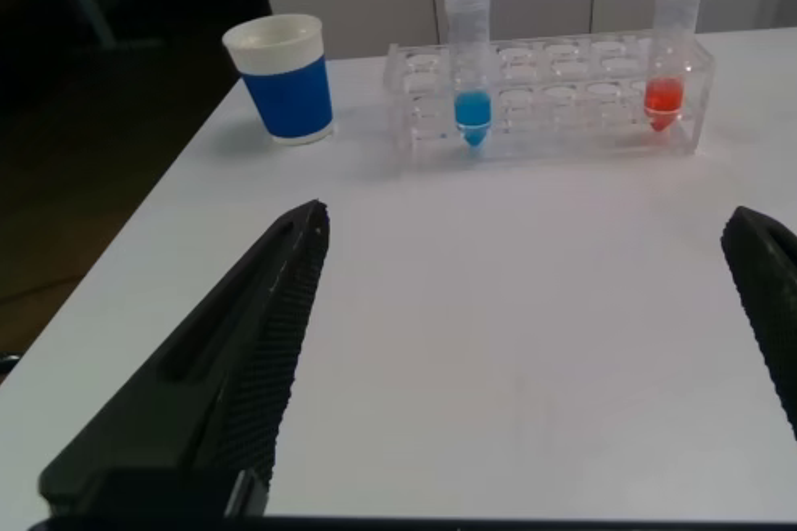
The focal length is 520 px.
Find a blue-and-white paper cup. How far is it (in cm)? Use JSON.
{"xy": [277, 49], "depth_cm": 39.5}
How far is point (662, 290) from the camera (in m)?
0.302
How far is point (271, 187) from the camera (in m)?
0.411
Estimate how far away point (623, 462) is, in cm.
22.6
